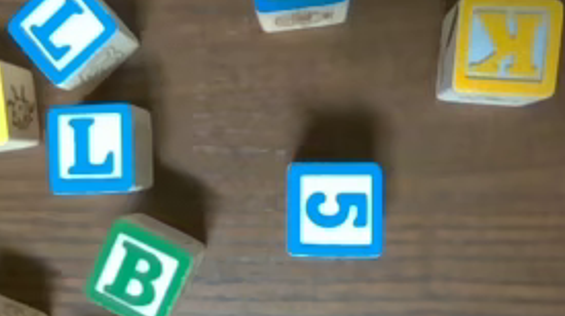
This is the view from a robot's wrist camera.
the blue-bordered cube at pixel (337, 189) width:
3.0 cm
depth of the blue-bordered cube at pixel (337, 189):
21.3 cm
